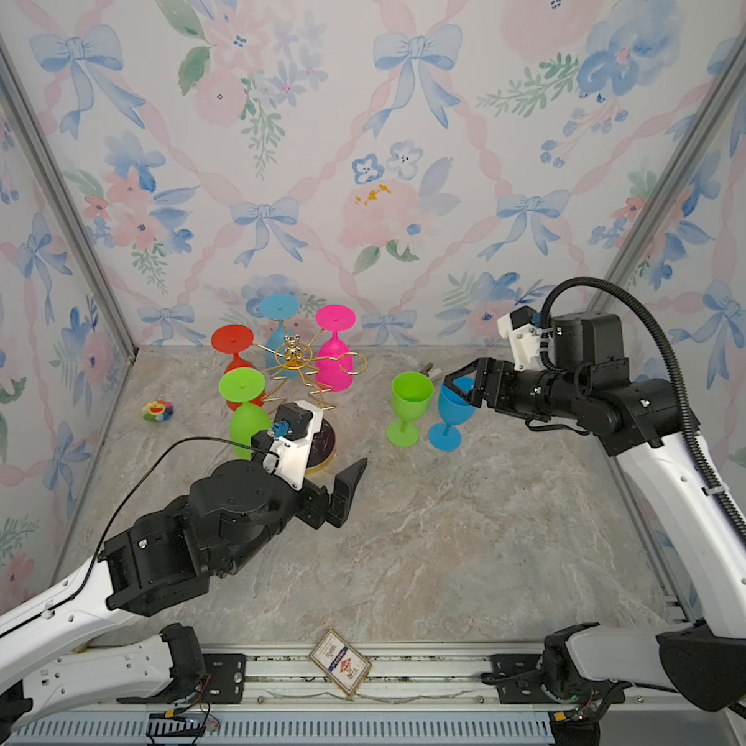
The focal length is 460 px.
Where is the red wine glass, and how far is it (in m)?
(234, 339), 0.827 m
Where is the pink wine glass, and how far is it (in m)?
(334, 358), 0.813 m
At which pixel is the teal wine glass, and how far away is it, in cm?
(279, 308), 88.1 cm
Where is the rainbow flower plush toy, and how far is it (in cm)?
(155, 410), 108.5 cm
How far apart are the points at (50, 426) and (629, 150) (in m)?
1.235
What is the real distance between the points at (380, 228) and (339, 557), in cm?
68.9
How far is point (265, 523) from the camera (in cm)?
39.9
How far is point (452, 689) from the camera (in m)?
0.755
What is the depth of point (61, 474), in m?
0.960
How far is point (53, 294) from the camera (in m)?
0.923
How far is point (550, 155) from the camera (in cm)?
88.9
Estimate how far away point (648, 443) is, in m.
0.449
